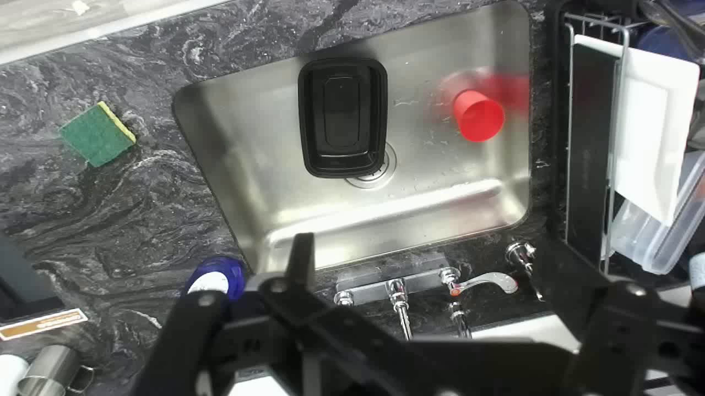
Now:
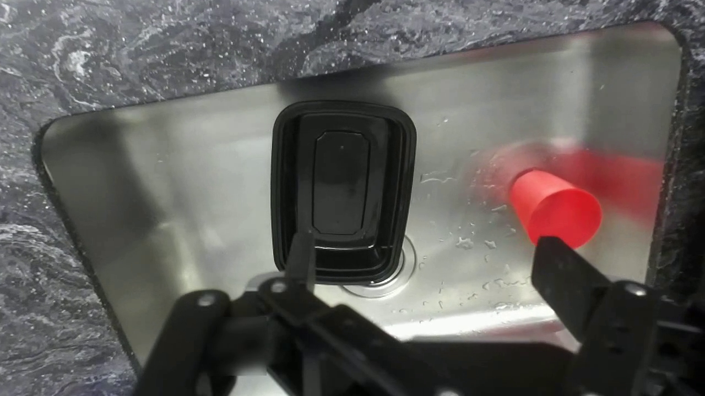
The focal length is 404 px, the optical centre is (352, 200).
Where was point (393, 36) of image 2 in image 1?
[365, 22]
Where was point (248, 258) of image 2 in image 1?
[286, 168]
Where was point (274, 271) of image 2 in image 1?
[305, 175]
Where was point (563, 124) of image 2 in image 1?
[482, 58]
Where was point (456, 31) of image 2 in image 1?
[399, 16]
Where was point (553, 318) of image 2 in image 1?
[490, 189]
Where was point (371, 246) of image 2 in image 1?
[365, 152]
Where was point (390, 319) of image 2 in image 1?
[382, 201]
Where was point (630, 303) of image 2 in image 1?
on the gripper
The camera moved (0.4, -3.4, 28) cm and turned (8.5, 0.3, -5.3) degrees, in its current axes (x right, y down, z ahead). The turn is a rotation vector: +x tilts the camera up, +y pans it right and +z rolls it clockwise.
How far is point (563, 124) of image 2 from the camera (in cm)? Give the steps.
In image 1: (482, 58)
Lens distortion: small
Without the rotation = (482, 58) rotated by (-8.5, -0.3, 5.3) degrees = (484, 134)
Parallax in x = 484 - 563 = -79 px
Pixels from centre = 484 - 352 = 132 px
Depth = (focal length * move right - pixels from centre * move ahead) / parallax = (404 * 0.4 - 132 * 28) / (-79) = (161.6 - 3696) / (-79) = -3534.4 / (-79) = 44.7 cm
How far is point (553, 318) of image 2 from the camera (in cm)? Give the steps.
In image 1: (490, 189)
Lens distortion: small
Without the rotation = (490, 189) rotated by (-8.5, -0.3, 5.3) degrees = (487, 262)
Parallax in x = 487 - 553 = -66 px
Pixels from centre = 487 - 352 = 135 px
Depth = (focal length * move right - pixels from centre * move ahead) / parallax = (404 * 0.4 - 135 * 28) / (-66) = (161.6 - 3780) / (-66) = -3618.4 / (-66) = 54.8 cm
